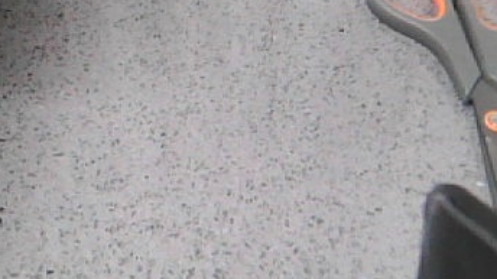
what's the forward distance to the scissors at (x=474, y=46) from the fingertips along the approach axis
0.216 meters.
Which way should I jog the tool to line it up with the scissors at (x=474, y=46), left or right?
Right.
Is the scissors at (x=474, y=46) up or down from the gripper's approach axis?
Down.
